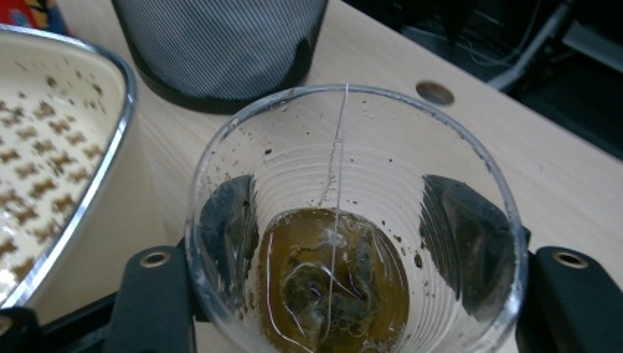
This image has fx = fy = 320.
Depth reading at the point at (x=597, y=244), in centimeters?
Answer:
27.7cm
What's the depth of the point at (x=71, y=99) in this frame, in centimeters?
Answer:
14.1cm
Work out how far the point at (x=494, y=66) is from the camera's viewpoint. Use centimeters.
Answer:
177.6cm
